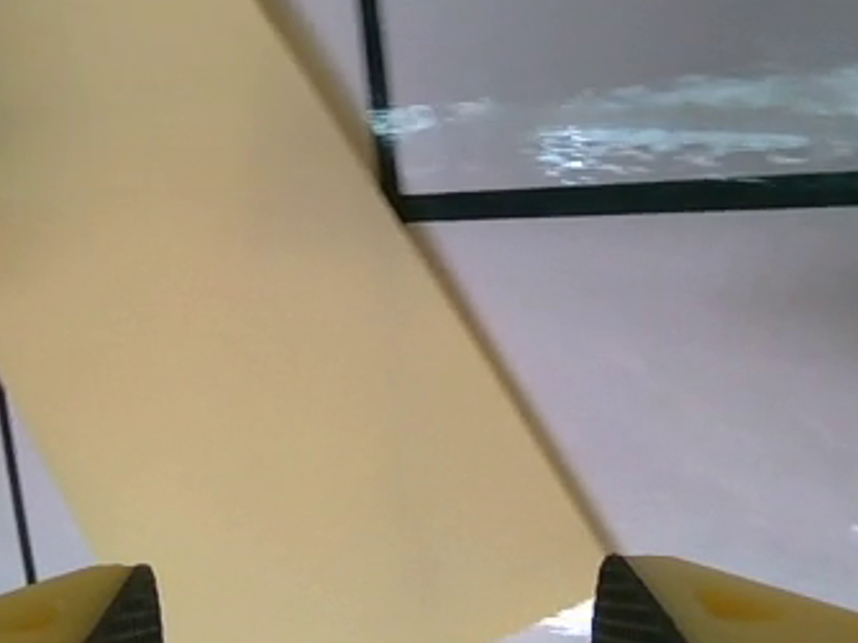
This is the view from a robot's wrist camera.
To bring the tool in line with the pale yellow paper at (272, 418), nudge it left.
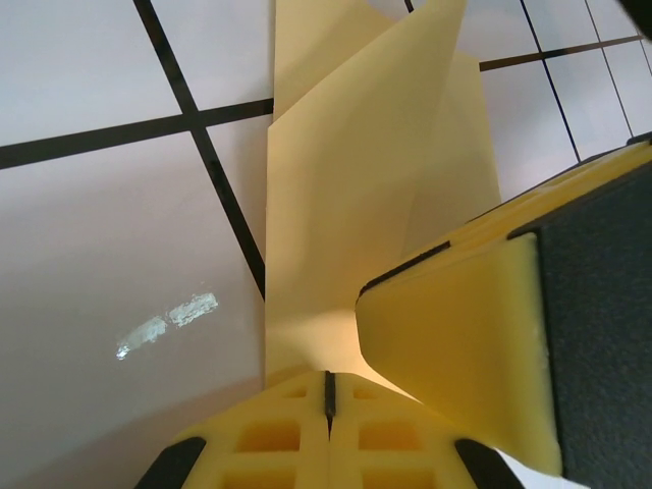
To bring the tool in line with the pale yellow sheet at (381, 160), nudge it right.
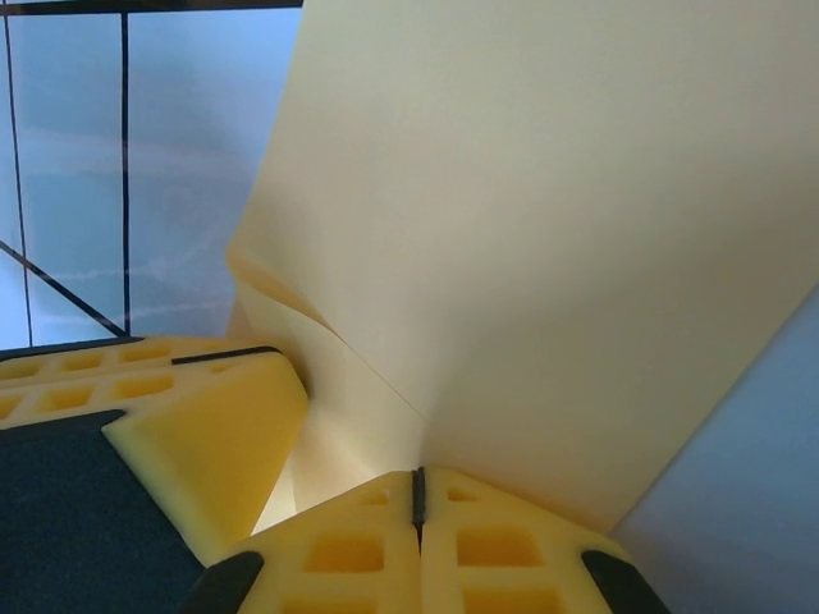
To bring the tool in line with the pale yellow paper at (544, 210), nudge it right.
